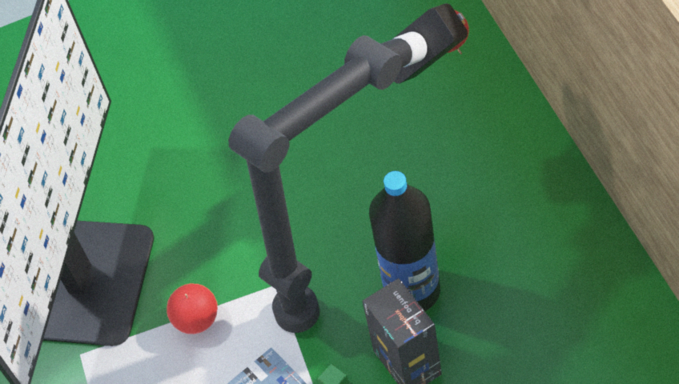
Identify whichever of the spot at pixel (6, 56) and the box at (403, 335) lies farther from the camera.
the spot at pixel (6, 56)
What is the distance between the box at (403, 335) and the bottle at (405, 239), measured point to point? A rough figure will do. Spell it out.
thirteen centimetres
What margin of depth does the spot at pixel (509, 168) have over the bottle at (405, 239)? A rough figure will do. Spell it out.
thirty-one centimetres
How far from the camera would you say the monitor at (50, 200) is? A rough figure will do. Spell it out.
two hundred six centimetres
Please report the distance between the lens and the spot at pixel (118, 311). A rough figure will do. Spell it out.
two hundred twenty-three centimetres
